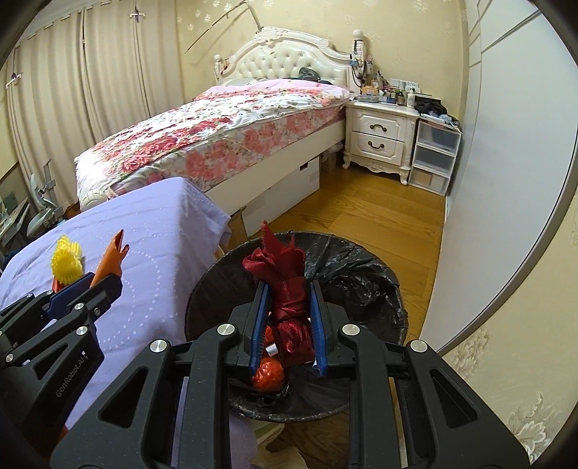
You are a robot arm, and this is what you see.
Input: Give me the range from the camera to the floral bed near <224, 137>. (in centimetres)
Output: I'd estimate 74.9 centimetres.
Input: Give me the range from the camera to the white nightstand near <379, 137>. (in centimetres)
Output: I'd estimate 138.1 centimetres.
Input: Give me the range from the camera to the surface at <428, 121>. (in centimetres)
Output: I'd estimate 113.3 centimetres.
Input: Give me the range from the camera to the surface at <415, 207>. (in centimetres)
Output: I'd estimate 128.6 centimetres.
Input: Give me the range from the camera to the black-lined trash bin near <361, 281>. (in centimetres)
Output: I'd estimate 28.9 centimetres.
Input: Give me the range from the camera to the surface at <226, 169>. (in centimetres)
Output: I'd estimate 81.8 centimetres.
Input: Estimate the camera's range to the surface at <185, 61>. (in centimetres)
Output: 216.5 centimetres.
Input: How far off is the surface at <436, 277> from whoever took this picture, in centimetres?
Output: Maybe 85.7 centimetres.
